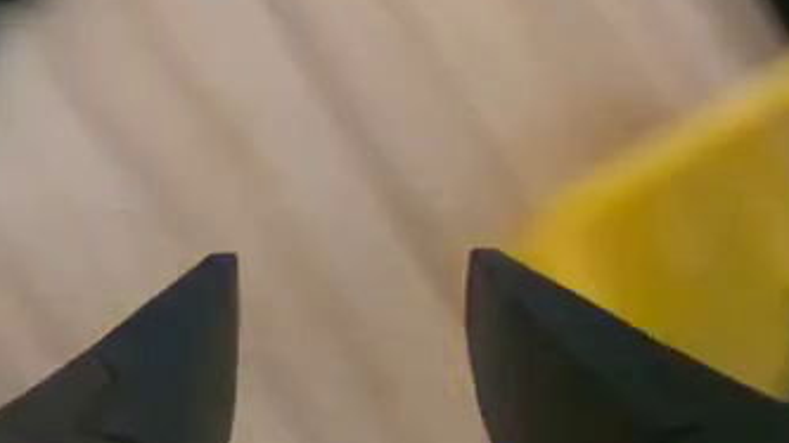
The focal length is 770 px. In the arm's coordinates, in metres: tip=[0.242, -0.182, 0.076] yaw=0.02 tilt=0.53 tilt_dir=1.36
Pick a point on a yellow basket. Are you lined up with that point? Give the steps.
Yellow basket: pixel (719, 266)
Spot straight below the gripper: (281, 278)
Error right in the picture ≈ 0.122 m
Error up in the picture ≈ 0.004 m
Picture right, in the arm's axes = (cos(yaw), sin(yaw)) = (cos(0.02), sin(0.02)) = (1.000, 0.020)
Picture up, in the arm's axes = (-sin(yaw), cos(yaw)) = (-0.020, 1.000)
Move = error right * picture right + error up * picture up = 0.122 * (1.000, 0.020) + 0.004 * (-0.020, 1.000) = (0.122, 0.006) m
New position = tip + move = (0.242, -0.182) + (0.122, 0.006) = (0.364, -0.176) m
Distance to move = sqrt(0.122^2 + 0.006^2) = 0.122 m
Lined up (within 0.02 m)? 0.122 >= 0.02, so no
